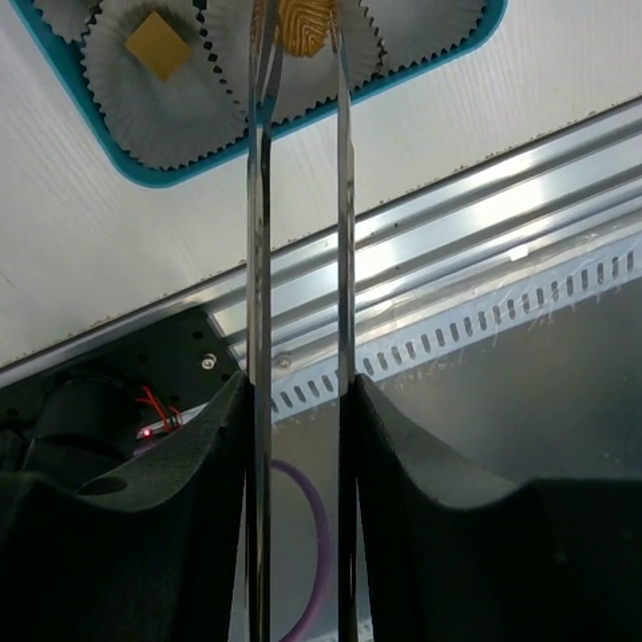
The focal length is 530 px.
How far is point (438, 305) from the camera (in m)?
0.366
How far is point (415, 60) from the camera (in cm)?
24.3
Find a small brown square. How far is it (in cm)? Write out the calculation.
Pixel: (154, 43)
Endpoints: (142, 63), (174, 31)
Apparent span = sqrt((174 - 142)^2 + (63 - 31)^2) = 45 px
Physical span ≈ 2.1 cm
Distance from the camera = focal length * physical span / apparent span = 530 * 2.1 / 45 = 24.7 cm
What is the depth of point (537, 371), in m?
0.415
